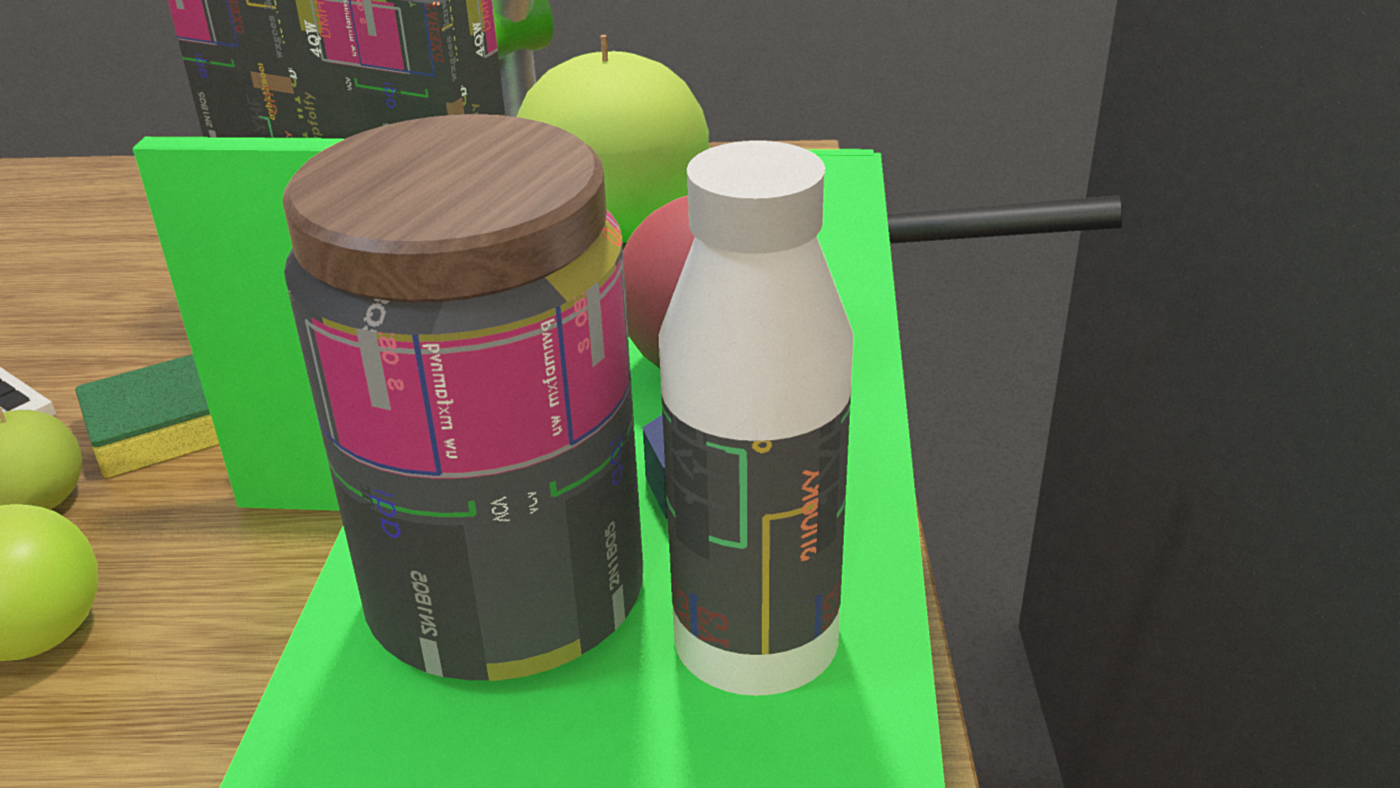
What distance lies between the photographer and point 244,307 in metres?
0.706

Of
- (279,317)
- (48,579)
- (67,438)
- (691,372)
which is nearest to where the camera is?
(691,372)

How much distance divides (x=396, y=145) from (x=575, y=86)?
208mm

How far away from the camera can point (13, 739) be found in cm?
64.4

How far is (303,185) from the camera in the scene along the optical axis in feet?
0.969

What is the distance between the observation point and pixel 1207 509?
98.3 centimetres

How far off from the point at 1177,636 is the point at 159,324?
0.848 m

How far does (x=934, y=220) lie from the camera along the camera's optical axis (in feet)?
2.872

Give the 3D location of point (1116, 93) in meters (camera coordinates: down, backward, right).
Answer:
(-0.278, -1.185, 0.385)

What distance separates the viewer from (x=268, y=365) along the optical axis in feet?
2.386

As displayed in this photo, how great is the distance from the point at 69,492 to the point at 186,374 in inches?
4.47

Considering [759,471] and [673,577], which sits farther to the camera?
[673,577]

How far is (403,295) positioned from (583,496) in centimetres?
7.2

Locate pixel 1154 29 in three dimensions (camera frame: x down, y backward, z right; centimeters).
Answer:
(-30.7, -108.0, 38.3)

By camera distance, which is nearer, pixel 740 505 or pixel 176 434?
pixel 740 505

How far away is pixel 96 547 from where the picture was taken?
30.16 inches

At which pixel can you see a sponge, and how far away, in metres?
[146,416], 0.824 metres

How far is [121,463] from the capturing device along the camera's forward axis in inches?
32.27
